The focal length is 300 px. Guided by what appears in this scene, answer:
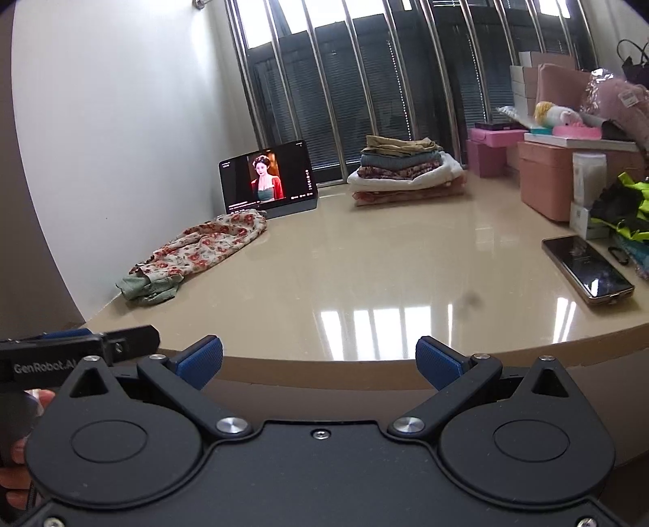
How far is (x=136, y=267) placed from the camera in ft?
1.99

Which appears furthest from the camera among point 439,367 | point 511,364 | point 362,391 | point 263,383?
point 263,383

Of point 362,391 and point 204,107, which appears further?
point 204,107

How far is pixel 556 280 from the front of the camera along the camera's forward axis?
279 mm

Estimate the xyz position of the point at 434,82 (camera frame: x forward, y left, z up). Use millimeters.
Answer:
(808, -376, 596)

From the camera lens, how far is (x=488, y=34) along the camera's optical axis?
64.7 centimetres

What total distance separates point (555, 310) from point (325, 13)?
3.442ft

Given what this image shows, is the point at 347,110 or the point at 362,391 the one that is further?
the point at 347,110

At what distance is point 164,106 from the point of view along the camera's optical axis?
2.273 feet

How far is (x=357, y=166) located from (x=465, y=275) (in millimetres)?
750

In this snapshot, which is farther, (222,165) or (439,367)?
(222,165)

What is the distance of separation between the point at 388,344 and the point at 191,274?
1.413 feet

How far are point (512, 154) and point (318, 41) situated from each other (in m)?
0.70

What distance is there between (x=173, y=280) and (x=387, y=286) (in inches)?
14.55

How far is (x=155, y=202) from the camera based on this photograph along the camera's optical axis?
0.68 metres

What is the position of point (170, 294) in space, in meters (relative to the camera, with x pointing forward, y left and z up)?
(0.476, 0.257, -0.053)

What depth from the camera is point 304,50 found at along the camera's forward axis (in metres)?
0.85

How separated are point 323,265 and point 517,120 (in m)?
0.67

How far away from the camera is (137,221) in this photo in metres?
0.62

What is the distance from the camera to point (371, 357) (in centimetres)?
26.4

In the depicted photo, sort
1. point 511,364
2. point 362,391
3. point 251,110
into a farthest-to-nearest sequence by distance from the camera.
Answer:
point 251,110 → point 362,391 → point 511,364

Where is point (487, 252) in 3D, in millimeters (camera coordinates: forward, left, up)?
(379, -235, 16)

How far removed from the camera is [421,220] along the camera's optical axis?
0.54 meters
